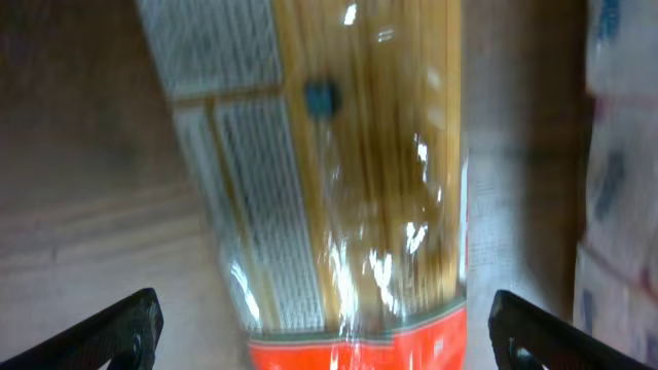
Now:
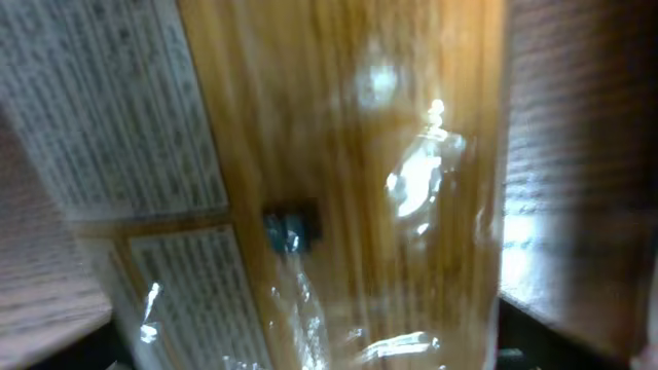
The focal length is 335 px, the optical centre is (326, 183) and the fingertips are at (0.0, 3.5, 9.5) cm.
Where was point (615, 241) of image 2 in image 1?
[562, 148]
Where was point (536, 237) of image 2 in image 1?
[499, 146]
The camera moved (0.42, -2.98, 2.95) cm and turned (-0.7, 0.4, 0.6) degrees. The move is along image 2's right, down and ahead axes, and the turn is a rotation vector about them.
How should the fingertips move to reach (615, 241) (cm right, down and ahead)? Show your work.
Same point in image 1: (562, 148)
Lens distortion: small
Corrected for the turn = (562, 148) rotated by (0.7, -0.4, -0.6) degrees = (558, 142)
Parallax in y = 142 - 241 = -99 px
Pixels from centre = 142 - 183 = -41 px
Depth = (focal length · move down - pixels from centre · move ahead) / parallax = (335 · (-2.98) - (-41) · 2.95) / (-99) = (-998.3 - (-120.95)) / (-99) = -877.35 / (-99) = 8.9 cm
Right of the camera ≈ 7.8 cm
Down from the camera ≈ 1.5 cm
From the fingertips = (right, down, depth) - fingertips = (7.8, 1.5, 8.9) - (0.0, 3.5, 9.5) = (7.8, -2.0, -0.6) cm
Between the fingers? no
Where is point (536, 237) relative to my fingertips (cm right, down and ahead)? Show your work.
Same point in image 1: (499, 146)
Lens distortion: small
Corrected for the turn = (499, 146) rotated by (0.7, -0.4, -0.6) degrees = (496, 140)
Parallax in y = 140 - 237 = -97 px
Pixels from centre = 140 - 183 = -43 px
Depth = (focal length · move down - pixels from centre · move ahead) / parallax = (335 · (-2.98) - (-43) · 2.95) / (-97) = (-998.3 - (-126.85)) / (-97) = -871.45 / (-97) = 9.0 cm
Right of the camera = (x - centre x) · depth / focal length = (536 - 326) · 9.0 / 335 = 5.6 cm
Down from the camera = (y - centre y) · depth / focal length = (237 - 183) · 9.0 / 335 = 1.5 cm
From the fingertips = (right, down, depth) - fingertips = (5.6, 1.5, 9.0) - (0.0, 3.5, 9.5) = (5.6, -2.0, -0.5) cm
Between the fingers? no
